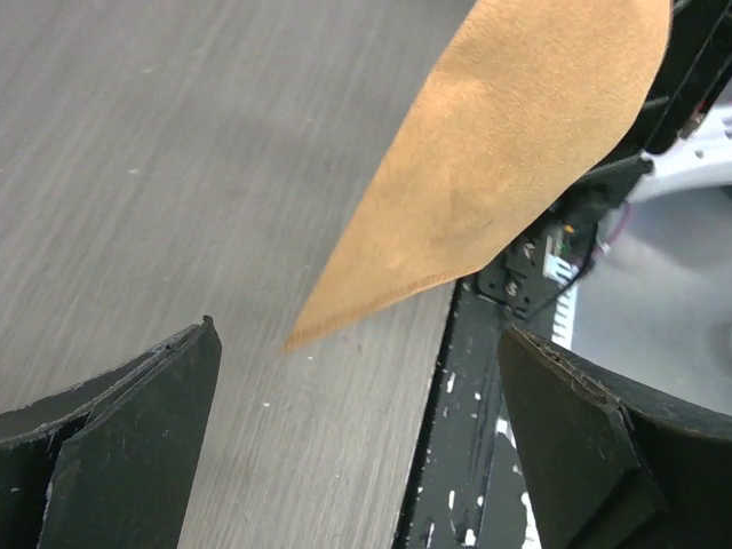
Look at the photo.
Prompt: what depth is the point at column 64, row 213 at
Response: approximately 14.5 in

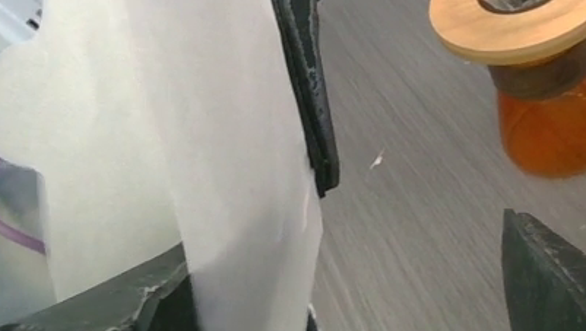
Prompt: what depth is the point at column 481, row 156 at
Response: approximately 19.1 in

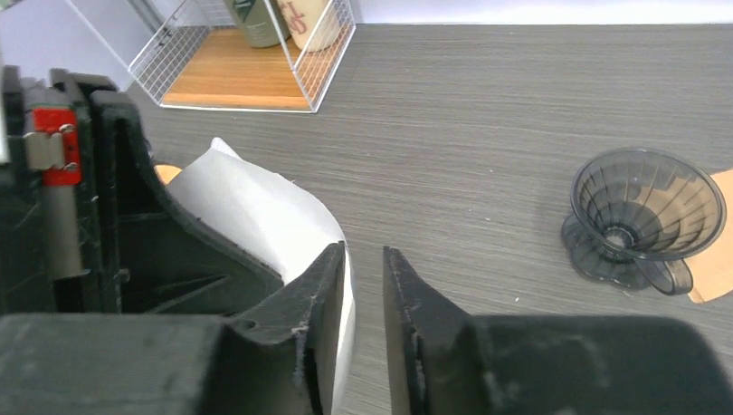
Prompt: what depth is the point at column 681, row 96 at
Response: approximately 17.4 in

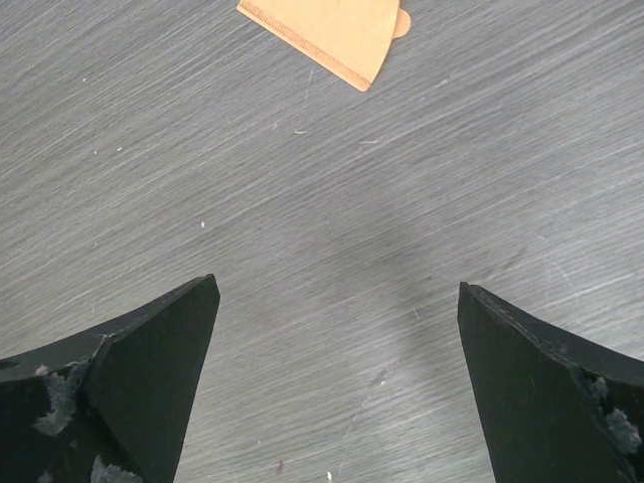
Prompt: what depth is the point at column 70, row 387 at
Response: approximately 2.9 in

